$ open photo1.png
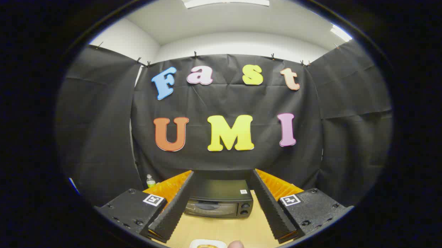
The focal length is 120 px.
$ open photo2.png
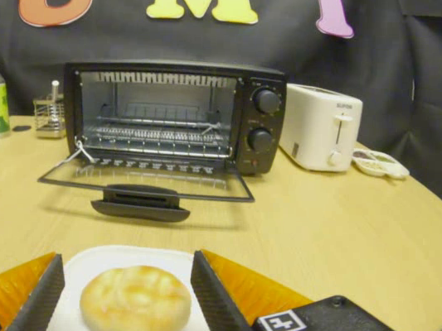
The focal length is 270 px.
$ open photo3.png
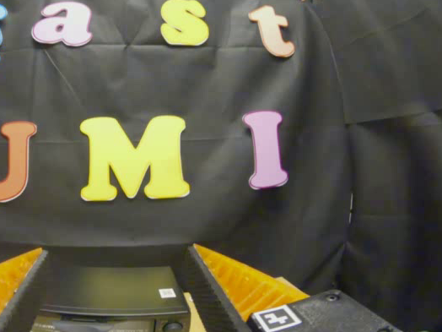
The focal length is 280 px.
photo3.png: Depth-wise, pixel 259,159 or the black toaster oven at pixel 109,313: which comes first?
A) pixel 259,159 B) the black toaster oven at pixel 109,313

B

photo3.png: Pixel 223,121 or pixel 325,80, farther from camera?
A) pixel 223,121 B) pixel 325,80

B

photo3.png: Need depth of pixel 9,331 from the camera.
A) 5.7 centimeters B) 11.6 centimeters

A

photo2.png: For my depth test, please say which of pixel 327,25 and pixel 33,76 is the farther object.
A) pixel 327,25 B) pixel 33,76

A

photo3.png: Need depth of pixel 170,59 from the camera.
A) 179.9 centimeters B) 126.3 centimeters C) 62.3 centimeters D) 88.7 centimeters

D

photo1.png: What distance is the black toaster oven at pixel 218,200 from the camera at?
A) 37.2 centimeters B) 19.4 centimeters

A

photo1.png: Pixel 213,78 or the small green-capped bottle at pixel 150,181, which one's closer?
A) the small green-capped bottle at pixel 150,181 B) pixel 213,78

A

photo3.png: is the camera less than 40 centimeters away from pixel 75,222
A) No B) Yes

A

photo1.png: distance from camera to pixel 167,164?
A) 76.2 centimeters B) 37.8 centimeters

A

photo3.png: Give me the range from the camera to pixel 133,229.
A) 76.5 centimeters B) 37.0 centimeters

A

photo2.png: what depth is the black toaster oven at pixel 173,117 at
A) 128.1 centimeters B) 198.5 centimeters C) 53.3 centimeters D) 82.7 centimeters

C

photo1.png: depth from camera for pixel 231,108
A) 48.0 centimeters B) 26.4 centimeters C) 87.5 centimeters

C

